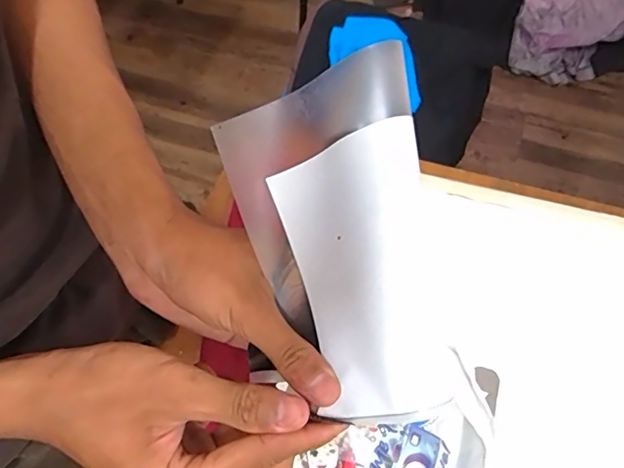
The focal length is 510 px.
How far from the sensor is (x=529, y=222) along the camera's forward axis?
47.0cm

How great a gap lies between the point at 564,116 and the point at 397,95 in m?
1.73

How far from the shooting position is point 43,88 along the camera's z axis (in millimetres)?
297

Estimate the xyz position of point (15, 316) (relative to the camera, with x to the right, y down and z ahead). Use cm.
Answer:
(-17.8, 5.0, 30.5)

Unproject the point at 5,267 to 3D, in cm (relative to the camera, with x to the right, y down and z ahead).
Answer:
(-18.5, 2.0, 30.7)

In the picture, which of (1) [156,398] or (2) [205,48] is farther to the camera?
(2) [205,48]

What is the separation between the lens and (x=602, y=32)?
1841 millimetres

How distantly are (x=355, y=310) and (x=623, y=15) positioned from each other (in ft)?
6.68

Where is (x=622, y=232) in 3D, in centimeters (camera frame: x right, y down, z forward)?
(28.0, -0.1, 46.1)

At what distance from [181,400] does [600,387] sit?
434 millimetres

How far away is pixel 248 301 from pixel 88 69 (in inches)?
6.56

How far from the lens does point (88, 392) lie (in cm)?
23.0

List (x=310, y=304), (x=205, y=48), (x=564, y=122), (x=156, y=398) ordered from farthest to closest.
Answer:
(x=205, y=48) → (x=564, y=122) → (x=310, y=304) → (x=156, y=398)

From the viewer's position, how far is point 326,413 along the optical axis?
0.807ft

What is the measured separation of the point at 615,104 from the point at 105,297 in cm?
193.5

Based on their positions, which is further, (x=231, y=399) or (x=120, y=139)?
(x=120, y=139)

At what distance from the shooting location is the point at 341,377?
0.824 feet

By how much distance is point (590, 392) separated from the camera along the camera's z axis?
0.49 meters

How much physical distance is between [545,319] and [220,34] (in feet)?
5.80

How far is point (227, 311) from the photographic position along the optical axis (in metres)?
0.26

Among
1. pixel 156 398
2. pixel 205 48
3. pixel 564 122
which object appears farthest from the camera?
pixel 205 48

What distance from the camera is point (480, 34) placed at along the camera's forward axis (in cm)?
193.9

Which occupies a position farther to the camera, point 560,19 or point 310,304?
point 560,19
